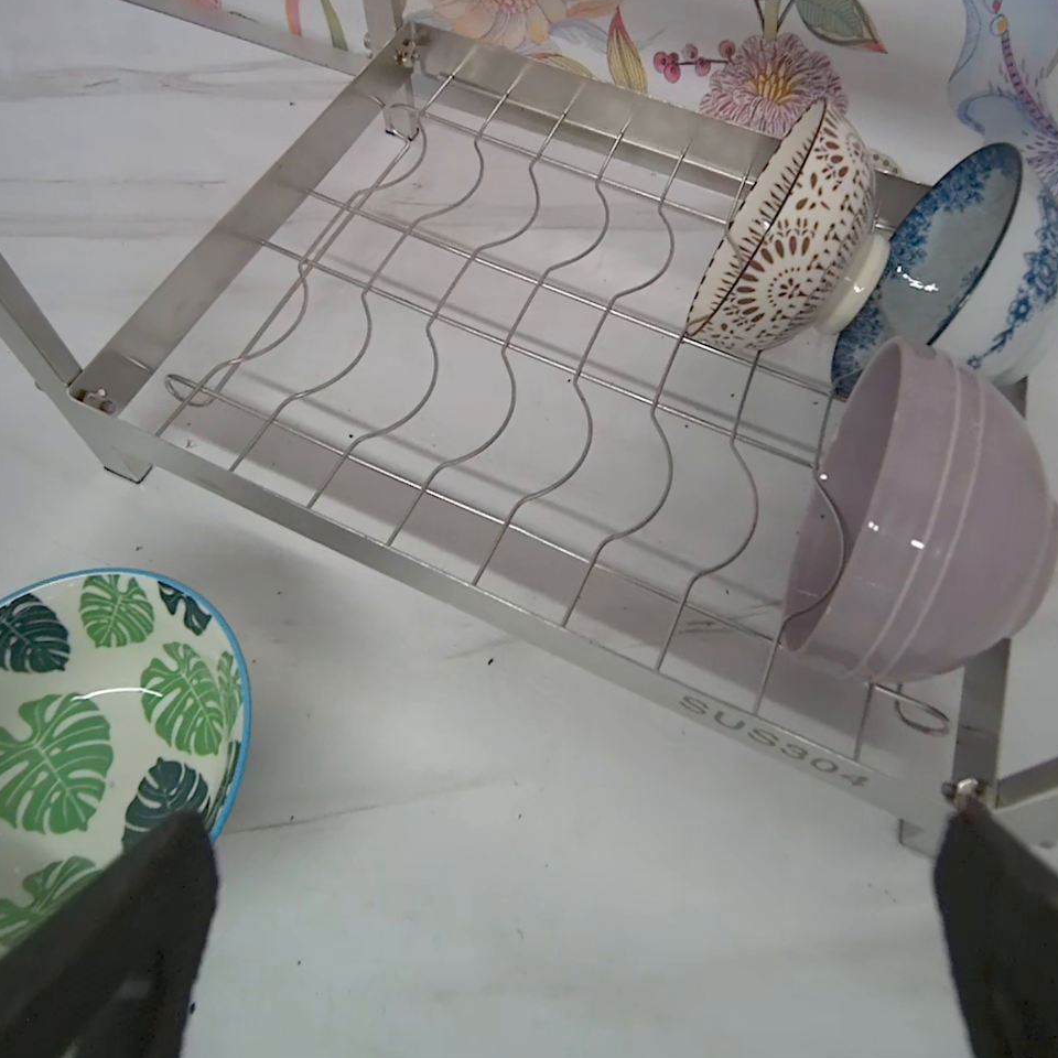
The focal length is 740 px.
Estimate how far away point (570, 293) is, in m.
0.422
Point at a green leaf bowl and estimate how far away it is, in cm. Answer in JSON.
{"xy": [64, 726], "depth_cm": 28.1}
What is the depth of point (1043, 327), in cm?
28.8
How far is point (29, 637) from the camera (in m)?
0.268
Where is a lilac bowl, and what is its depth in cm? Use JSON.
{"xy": [931, 525], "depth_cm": 21.1}
